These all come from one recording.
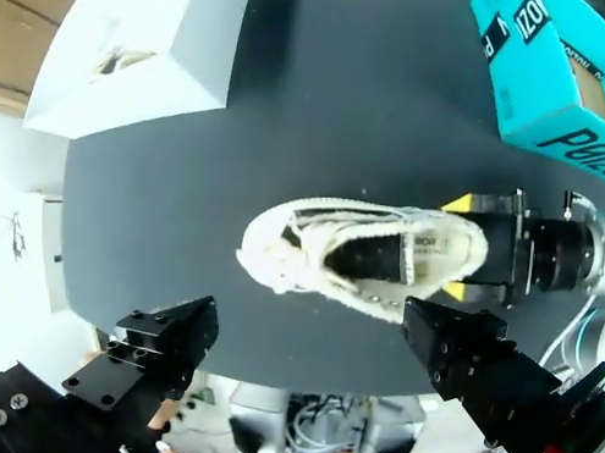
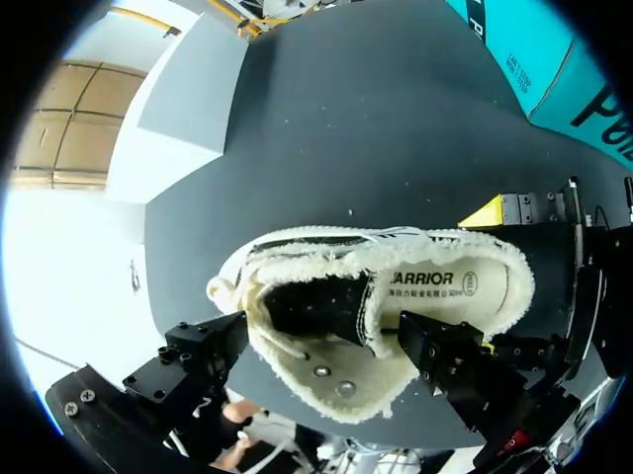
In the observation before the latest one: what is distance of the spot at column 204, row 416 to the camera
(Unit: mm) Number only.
1162
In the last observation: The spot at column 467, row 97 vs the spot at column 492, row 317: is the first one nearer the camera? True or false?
false
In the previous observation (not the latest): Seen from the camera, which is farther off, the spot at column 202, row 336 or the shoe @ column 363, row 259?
shoe @ column 363, row 259
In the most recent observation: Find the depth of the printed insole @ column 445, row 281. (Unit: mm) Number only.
126
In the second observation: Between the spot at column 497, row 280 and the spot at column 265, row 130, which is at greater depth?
spot at column 265, row 130
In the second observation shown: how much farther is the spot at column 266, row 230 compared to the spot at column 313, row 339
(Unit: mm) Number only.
91
